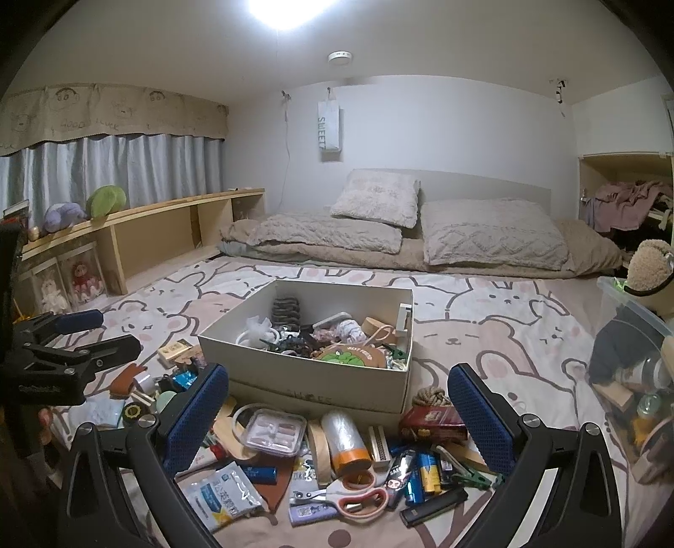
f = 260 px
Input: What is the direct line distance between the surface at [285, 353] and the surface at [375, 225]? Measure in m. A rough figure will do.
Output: Close to 0.83 m.
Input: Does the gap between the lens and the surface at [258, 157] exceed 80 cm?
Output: Yep
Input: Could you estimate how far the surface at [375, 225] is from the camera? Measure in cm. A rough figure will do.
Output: Looks like 111 cm.
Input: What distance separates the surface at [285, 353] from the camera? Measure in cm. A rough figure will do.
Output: Looks like 41 cm.
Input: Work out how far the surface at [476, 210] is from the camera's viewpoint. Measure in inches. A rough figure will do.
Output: The camera is 40 in from the surface at [476, 210].
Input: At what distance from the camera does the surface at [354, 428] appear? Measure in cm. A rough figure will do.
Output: 28 cm.
